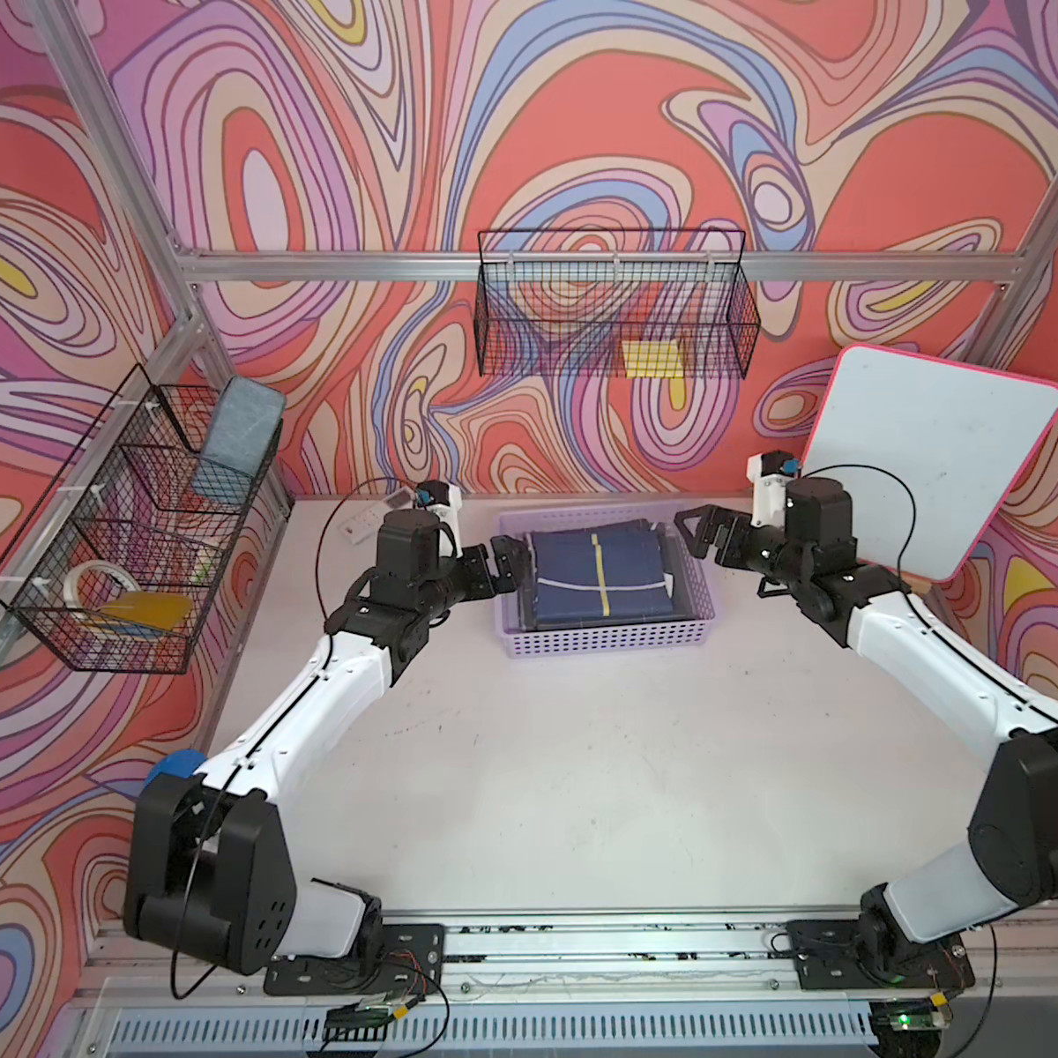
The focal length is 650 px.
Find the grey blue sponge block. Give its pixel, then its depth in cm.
(247, 418), 82.2 cm
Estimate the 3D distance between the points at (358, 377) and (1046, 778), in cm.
102.4
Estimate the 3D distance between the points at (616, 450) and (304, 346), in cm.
55.4
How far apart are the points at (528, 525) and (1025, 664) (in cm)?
79.4
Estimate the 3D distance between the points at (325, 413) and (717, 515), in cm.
72.1
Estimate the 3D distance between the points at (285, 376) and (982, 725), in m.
1.052
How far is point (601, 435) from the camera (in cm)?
116.6
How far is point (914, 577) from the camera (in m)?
1.036
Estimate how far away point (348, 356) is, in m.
1.040
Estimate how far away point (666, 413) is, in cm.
113.4
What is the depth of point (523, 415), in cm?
113.6
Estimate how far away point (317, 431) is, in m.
1.154
